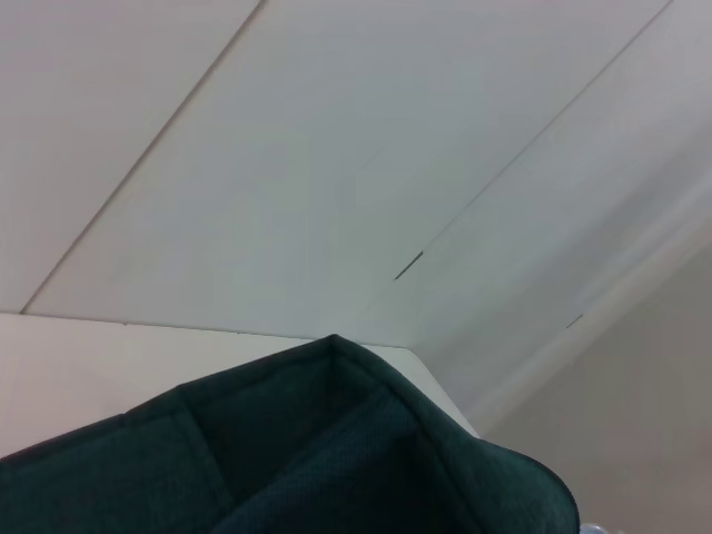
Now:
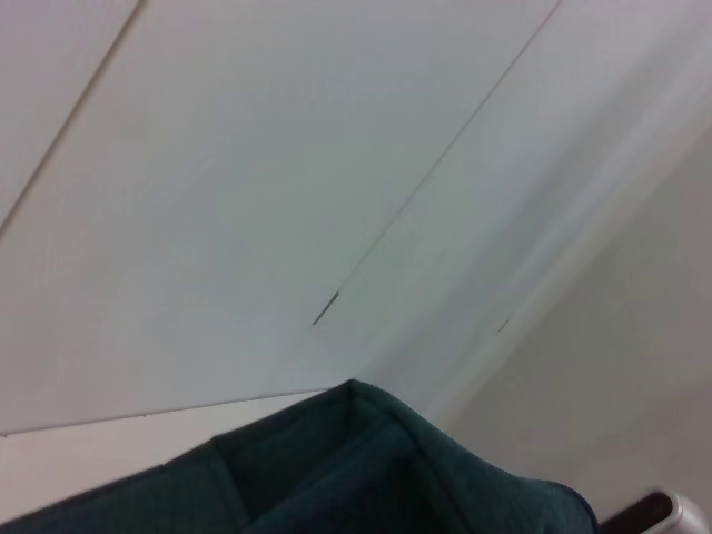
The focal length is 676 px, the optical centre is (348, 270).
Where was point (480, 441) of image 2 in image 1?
[535, 435]
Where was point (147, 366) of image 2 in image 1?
[247, 289]
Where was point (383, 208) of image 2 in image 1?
[474, 176]
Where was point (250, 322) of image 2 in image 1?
[339, 266]
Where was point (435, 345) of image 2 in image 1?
[504, 327]
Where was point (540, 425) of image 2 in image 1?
[599, 428]
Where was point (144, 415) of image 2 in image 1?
[236, 335]
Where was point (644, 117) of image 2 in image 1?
out of view
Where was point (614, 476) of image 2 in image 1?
[669, 489]
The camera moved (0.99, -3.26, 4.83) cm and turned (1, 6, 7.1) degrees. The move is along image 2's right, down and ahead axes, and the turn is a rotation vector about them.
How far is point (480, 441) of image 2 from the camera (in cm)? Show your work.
Match in image 1: (535, 435)
Lens distortion: small
Corrected for the turn = (535, 435) rotated by (-1, -6, -7.1) degrees = (481, 424)
Shift in y = 424 - 441 = -17 px
Pixels from centre = 424 - 270 = 154 px
Depth = (focal length * move down - pixels from centre * move ahead) / shift = (676 * (-3.26) - 154 * 4.83) / (-17) = (-2203.76 - 743.82) / (-17) = -2947.58 / (-17) = 173.4 cm
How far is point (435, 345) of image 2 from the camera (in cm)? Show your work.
Match in image 1: (504, 327)
Lens distortion: small
Corrected for the turn = (504, 327) rotated by (-1, -6, -7.1) degrees = (438, 323)
Shift in y = 323 - 345 = -22 px
Pixels from centre = 323 - 270 = 53 px
Depth = (focal length * move down - pixels from centre * move ahead) / shift = (676 * (-3.26) - 53 * 4.83) / (-22) = (-2203.76 - 255.99) / (-22) = -2459.75 / (-22) = 111.8 cm
